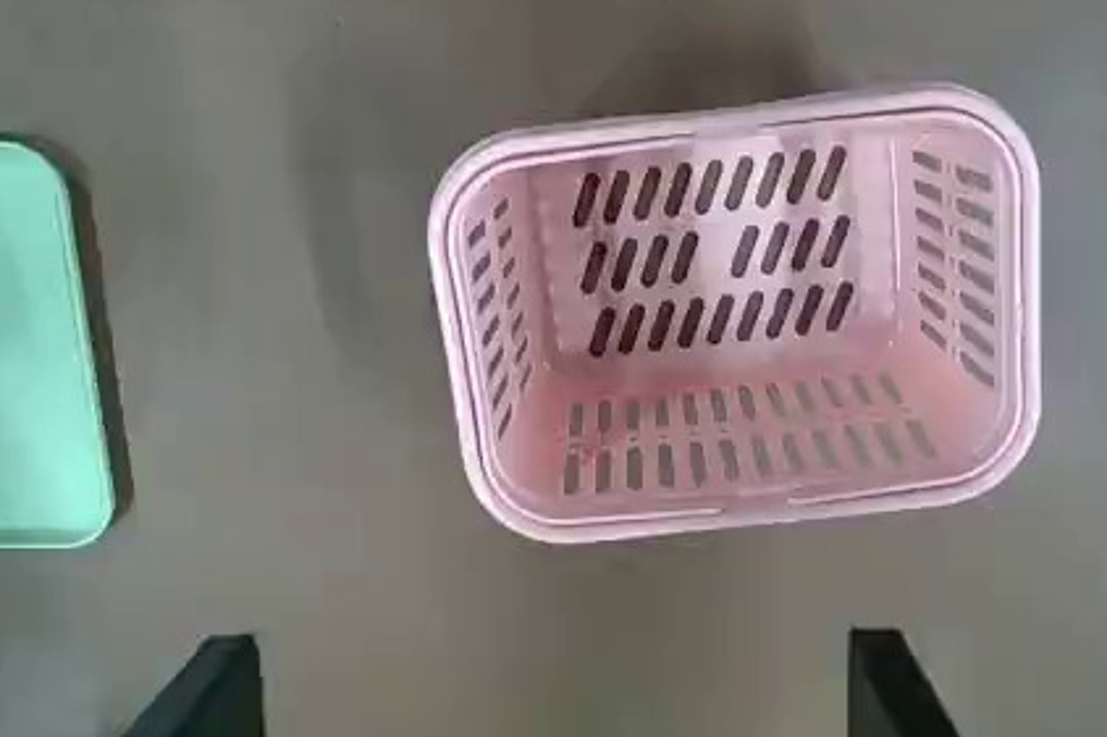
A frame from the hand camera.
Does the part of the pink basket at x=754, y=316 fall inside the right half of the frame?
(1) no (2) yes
(2) yes
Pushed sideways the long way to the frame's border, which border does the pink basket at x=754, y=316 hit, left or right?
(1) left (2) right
(1) left
